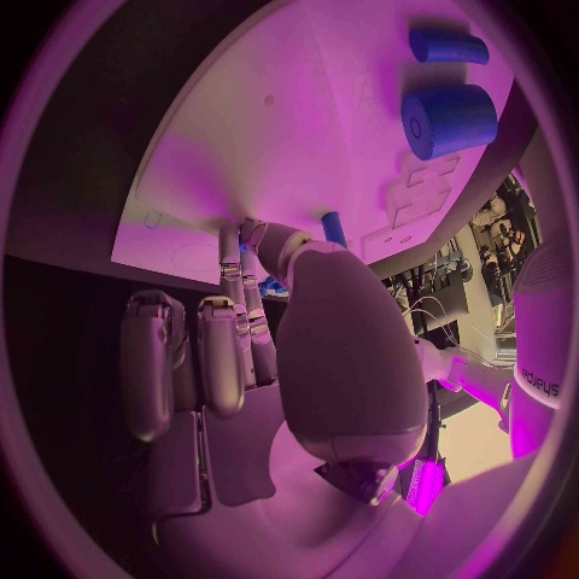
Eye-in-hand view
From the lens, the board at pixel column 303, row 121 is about 7 cm away.
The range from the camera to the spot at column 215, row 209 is 11 cm.
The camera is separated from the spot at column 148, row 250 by 13 cm.
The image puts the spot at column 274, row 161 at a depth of 9 cm.
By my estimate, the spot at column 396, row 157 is 9 cm from the camera.
